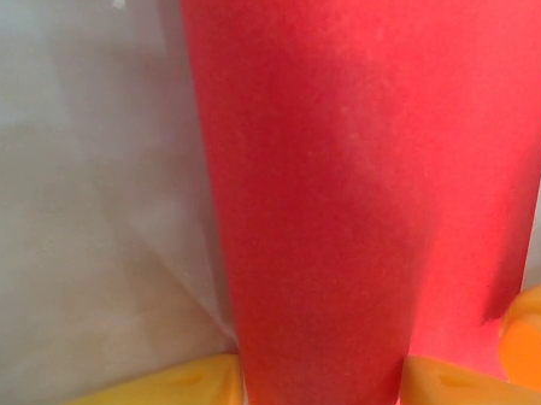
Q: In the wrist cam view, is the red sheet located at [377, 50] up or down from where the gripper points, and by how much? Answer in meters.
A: up by 0.061 m
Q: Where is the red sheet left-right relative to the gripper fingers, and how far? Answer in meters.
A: right by 0.009 m
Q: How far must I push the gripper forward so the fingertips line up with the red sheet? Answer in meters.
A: 0.008 m
